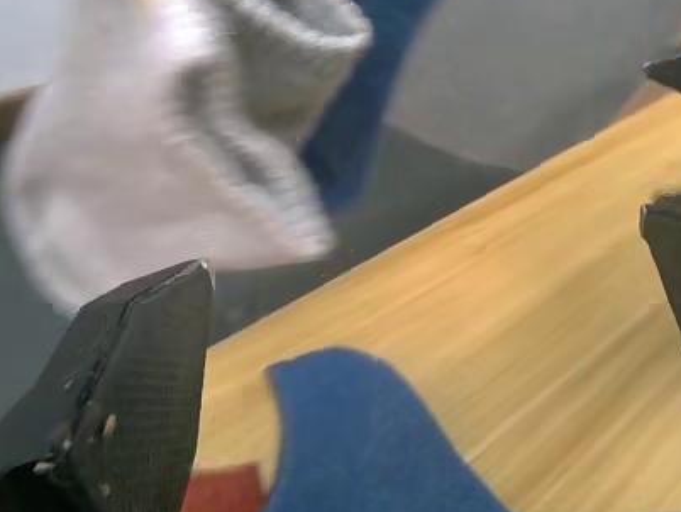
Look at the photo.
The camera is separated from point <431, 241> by 12.8 in.
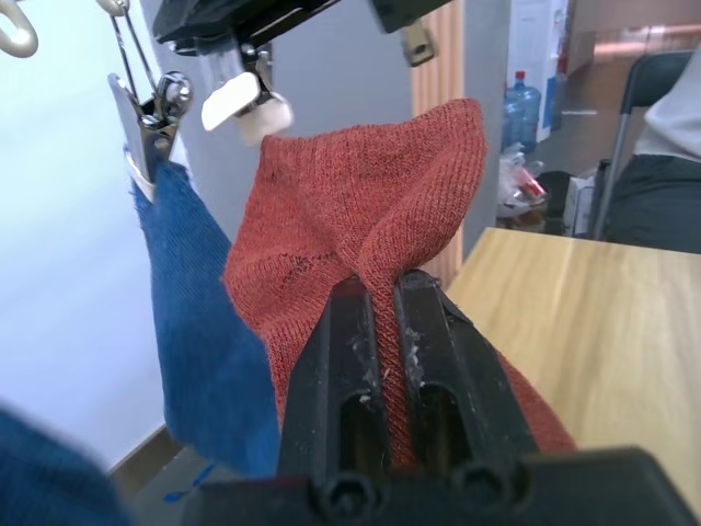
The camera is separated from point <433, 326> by 2.9 in.
